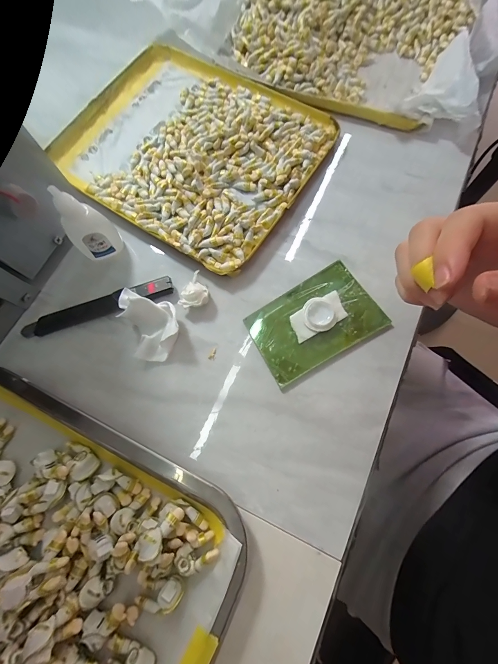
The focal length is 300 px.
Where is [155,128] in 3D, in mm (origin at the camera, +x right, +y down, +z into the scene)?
(-101, -219, 318)

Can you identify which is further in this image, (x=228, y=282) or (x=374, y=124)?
(x=374, y=124)

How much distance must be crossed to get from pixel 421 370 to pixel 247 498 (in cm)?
31.3

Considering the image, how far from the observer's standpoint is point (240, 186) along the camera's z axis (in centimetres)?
28.6

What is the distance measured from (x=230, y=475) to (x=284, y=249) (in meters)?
0.194

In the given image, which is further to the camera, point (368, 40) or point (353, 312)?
point (368, 40)

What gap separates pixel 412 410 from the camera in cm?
37.8

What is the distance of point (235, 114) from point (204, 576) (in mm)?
396

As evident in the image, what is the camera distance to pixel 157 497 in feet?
0.694

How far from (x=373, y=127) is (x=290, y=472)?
33.9 centimetres

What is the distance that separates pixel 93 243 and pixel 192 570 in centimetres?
25.7

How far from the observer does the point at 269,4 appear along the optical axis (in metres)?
0.322

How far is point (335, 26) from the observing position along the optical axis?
0.322 metres

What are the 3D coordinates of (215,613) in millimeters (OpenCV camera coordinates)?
(-20, 167, 175)

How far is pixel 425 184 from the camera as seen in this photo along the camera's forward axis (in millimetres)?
283

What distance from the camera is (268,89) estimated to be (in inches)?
12.16

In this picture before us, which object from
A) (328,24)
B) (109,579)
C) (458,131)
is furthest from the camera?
(328,24)

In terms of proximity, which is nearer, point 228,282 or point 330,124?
point 228,282

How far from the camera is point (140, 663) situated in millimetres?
178

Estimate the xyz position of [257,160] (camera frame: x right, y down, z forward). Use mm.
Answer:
(9, -166, 288)

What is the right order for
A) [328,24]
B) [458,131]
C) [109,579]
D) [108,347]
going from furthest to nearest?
[328,24]
[458,131]
[108,347]
[109,579]

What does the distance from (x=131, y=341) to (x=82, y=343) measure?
4.3 centimetres

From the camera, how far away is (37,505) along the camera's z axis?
207mm
